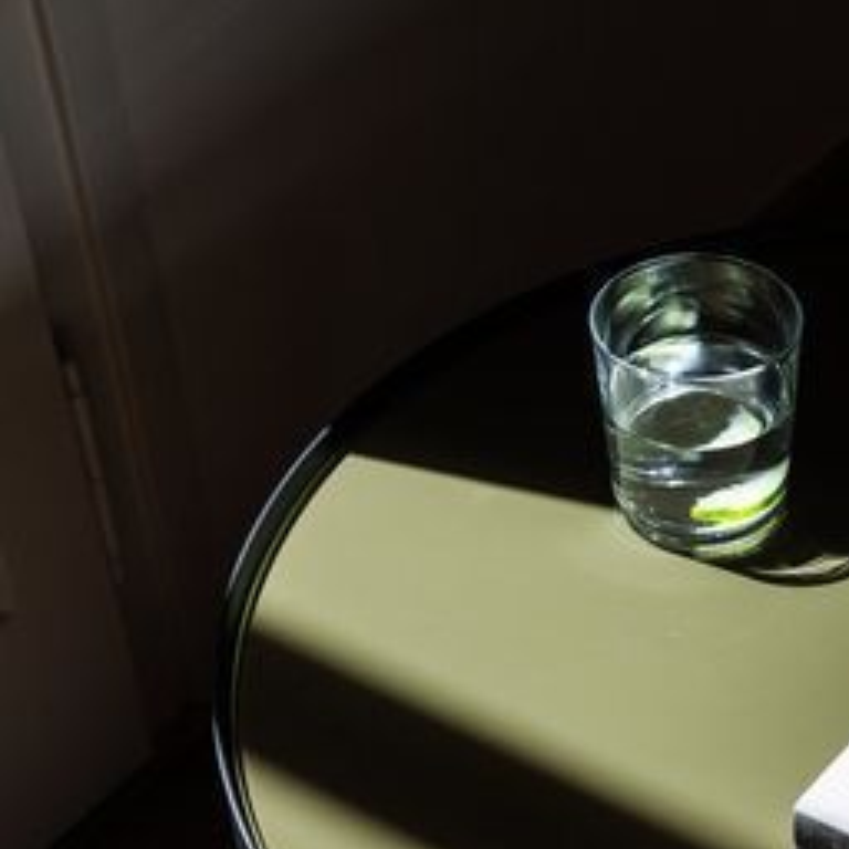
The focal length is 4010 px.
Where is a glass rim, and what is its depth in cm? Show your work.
Pixel: (701, 260)
Edge pixels: (591, 306), (800, 313)
Span in pixels = sqrt((800 - 591)^2 + (313 - 306)^2) = 209 px
Physical span: about 8.1 cm
Distance = focal length * physical span / span in pixels = 4010 * 8.1 / 209 = 155.4 cm
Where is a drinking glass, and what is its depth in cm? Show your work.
Pixel: (698, 399)
Edge pixels: (688, 250), (708, 555)
Span in pixels = sqrt((708 - 688)^2 + (555 - 250)^2) = 306 px
Physical span: about 11.9 cm
Distance = focal length * physical span / span in pixels = 4010 * 11.9 / 306 = 155.9 cm
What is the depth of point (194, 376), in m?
1.83
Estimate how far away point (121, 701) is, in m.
1.88
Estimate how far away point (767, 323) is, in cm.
158.6
